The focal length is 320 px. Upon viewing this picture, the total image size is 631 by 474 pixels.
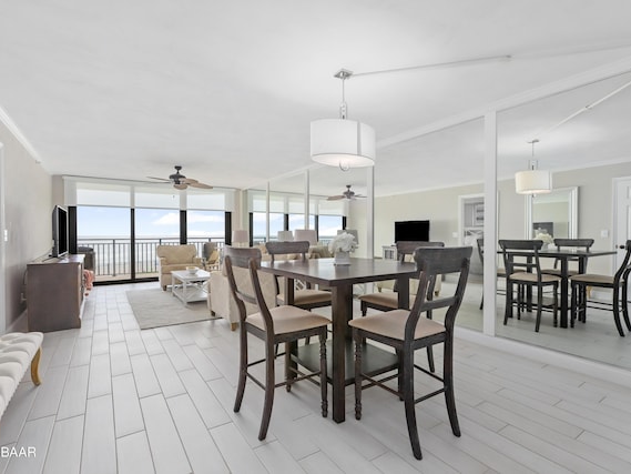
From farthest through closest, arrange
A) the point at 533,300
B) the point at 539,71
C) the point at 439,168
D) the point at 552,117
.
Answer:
the point at 439,168
the point at 533,300
the point at 552,117
the point at 539,71

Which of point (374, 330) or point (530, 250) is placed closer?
point (374, 330)

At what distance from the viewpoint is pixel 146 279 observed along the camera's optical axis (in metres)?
7.36

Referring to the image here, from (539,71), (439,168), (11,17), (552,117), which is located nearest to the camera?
(11,17)

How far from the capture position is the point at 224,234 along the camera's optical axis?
8.79 meters

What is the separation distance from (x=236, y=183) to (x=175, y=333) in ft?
16.7

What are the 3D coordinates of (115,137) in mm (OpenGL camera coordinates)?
(-2647, 1321, -4170)

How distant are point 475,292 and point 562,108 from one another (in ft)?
10.3

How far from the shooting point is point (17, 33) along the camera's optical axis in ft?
6.46

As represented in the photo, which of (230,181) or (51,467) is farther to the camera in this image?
(230,181)

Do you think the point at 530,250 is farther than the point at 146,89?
Yes

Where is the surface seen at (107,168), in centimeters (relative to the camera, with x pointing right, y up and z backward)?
(-399, 131, -601)

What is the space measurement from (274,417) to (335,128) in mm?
1967

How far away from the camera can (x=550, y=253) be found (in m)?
3.77

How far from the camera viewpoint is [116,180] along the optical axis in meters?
7.11

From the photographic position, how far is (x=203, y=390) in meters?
2.27

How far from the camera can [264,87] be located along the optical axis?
283 centimetres

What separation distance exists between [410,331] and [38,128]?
471 cm

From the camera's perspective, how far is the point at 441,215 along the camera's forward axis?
7766 millimetres

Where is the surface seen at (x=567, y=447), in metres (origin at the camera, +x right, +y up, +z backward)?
(1.29, -1.08, -1.72)

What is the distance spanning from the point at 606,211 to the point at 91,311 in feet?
25.5

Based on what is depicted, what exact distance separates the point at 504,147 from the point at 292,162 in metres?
3.27

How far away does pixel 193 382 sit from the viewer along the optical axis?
238cm
